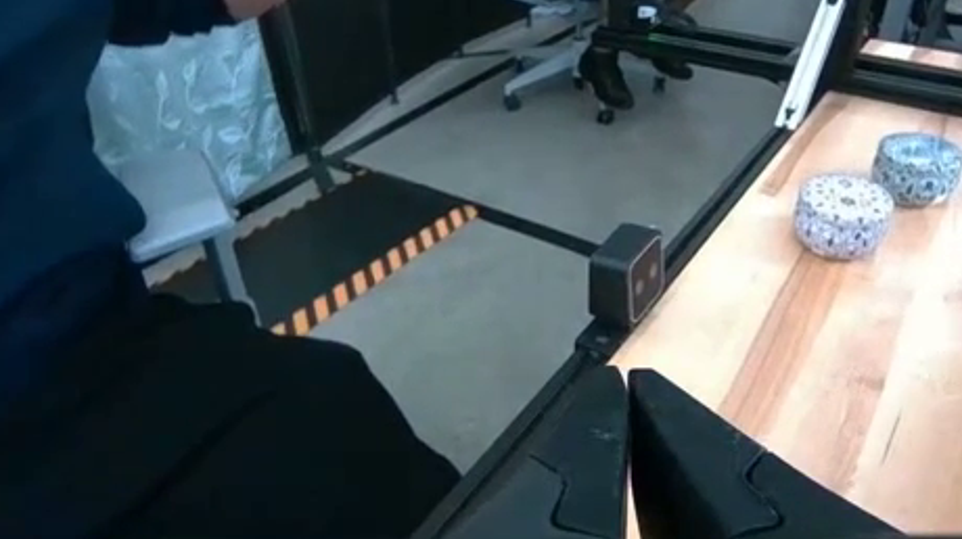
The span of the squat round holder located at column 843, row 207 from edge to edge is 5.9 cm.
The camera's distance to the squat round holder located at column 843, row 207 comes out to 45.0 cm.
